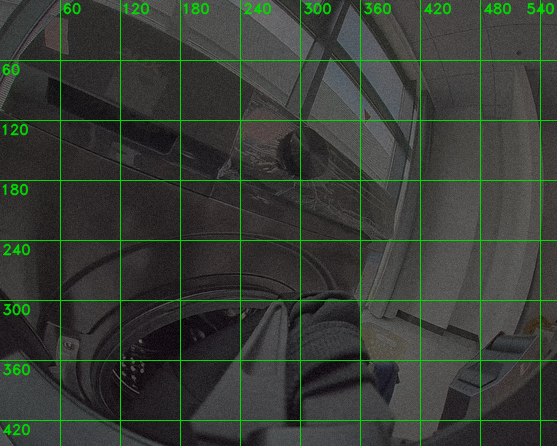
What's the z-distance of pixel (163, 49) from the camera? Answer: 11.4 cm
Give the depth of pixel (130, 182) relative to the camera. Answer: 13.2 cm
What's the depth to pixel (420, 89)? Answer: 181.4 cm
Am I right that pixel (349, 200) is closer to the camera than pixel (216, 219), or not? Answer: no
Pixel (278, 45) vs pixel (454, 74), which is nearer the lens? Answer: pixel (278, 45)
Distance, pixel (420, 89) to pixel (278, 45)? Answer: 216.1 cm
